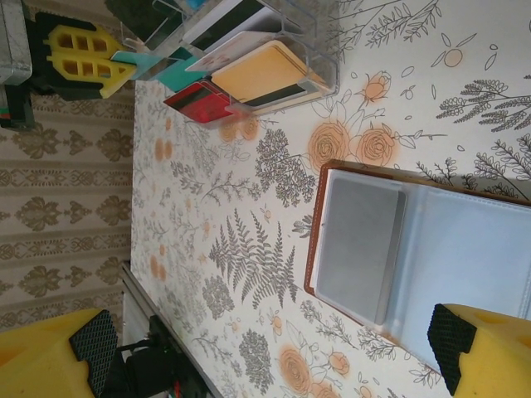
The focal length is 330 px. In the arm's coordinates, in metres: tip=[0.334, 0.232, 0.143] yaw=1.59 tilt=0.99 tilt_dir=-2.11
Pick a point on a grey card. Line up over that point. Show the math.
Grey card: at (357, 240)
Where the gripper would land: (452, 267)
Offset right in the image ≈ -0.060 m
Offset up in the image ≈ 0.010 m
Image right, in the arm's axes = (cos(yaw), sin(yaw)) = (cos(1.59), sin(1.59)) = (-0.019, 1.000)
Image up, in the arm's axes = (-sin(yaw), cos(yaw)) = (-1.000, -0.019)
Move = offset right × image right + offset up × image up = -0.060 × (-0.019, 1.000) + 0.010 × (-1.000, -0.019) = (-0.009, -0.060) m
Target = tip + move = (0.334, 0.232) + (-0.009, -0.060) = (0.325, 0.172) m
Length of the move = √((-0.009)² + (-0.060)²) = 0.061 m
Lined up to begin with (within 0.02 m)? 0.061 ≥ 0.02, so no
